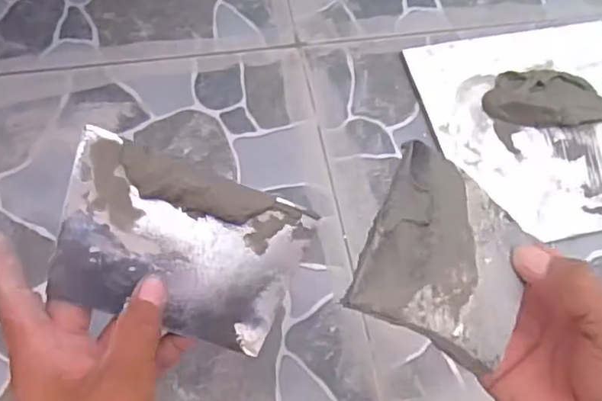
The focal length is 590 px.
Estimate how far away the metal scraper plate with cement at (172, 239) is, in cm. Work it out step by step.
Endpoints: (62, 208), (285, 296)
True size ≈ 13.0 cm
Apparent size = √((285 - 62)² + (296 - 208)²) = 240 px
Distance = focal length · true size / apparent size = 590 · 13.0 / 240 = 32.0 cm
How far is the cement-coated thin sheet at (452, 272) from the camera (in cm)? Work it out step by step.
Endpoints: (374, 218), (522, 297)
True size ≈ 7.7 cm
Apparent size = √((522 - 374)² + (297 - 218)²) = 168 px
Distance = focal length · true size / apparent size = 590 · 7.7 / 168 = 27.0 cm
